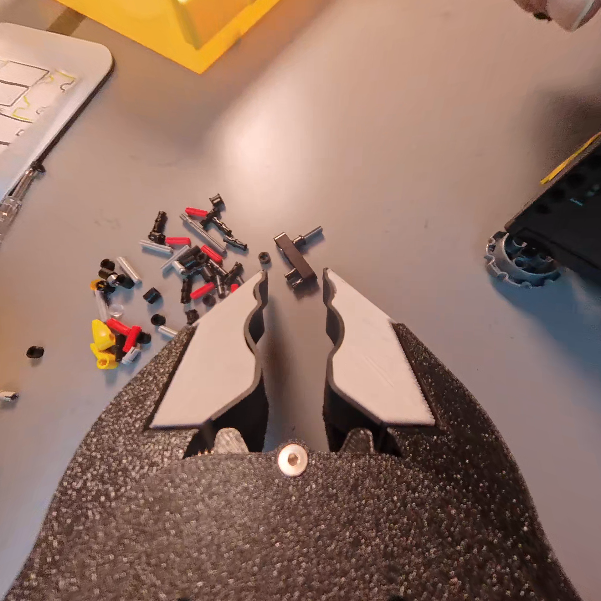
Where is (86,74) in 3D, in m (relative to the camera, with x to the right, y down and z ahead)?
(-0.188, -0.199, 0.221)

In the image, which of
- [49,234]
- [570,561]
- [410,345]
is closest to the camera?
[410,345]

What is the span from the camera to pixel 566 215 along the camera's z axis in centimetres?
11.8

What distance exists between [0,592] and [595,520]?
290mm

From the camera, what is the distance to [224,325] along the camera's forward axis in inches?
3.72

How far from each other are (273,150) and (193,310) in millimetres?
133

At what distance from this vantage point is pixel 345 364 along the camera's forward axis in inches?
3.12

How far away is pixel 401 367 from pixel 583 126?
24.0cm

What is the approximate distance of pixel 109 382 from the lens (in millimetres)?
151

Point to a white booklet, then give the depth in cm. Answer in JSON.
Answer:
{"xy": [42, 97], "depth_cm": 21.0}

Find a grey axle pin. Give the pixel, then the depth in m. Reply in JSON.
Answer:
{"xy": [309, 236], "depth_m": 0.164}

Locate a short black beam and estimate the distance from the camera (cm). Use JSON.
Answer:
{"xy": [295, 260], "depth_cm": 15.7}

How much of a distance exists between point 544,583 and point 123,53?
39.0 centimetres

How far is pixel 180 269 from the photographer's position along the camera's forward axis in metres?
0.16

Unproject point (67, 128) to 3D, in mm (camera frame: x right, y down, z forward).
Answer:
(-195, -144, 211)

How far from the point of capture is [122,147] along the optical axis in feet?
0.66

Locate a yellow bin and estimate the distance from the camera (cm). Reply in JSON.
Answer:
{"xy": [182, 29], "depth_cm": 18.0}

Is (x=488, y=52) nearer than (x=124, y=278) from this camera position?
No

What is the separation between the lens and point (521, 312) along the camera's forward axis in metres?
0.14

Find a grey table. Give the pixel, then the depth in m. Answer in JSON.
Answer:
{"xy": [357, 130], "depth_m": 0.191}

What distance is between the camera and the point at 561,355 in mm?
137

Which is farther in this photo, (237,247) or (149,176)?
(149,176)
